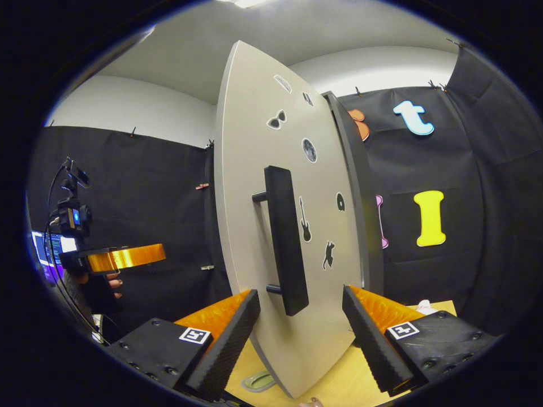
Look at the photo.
In this image, the depth of the point at (179,243) is roughly 1173 millimeters.
Measured from the camera, the farther of the point at (250,115) and the door handle at (286,237) is the point at (250,115).
The point at (396,116) has a depth from the camera of 699 millimeters.
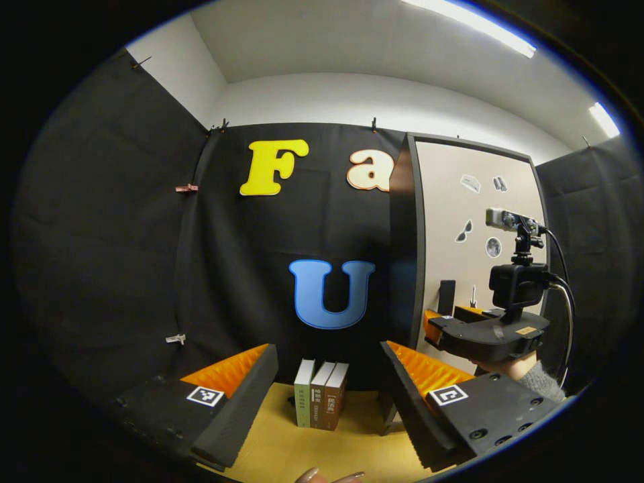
In this image, the depth of the cabinet at (468,202) is roughly 388 millimeters.
Measured from the camera, the farther of the point at (164,242) and the handle at (446,298) is the point at (164,242).
The point at (367,194) has a depth from the camera of 881 millimeters.
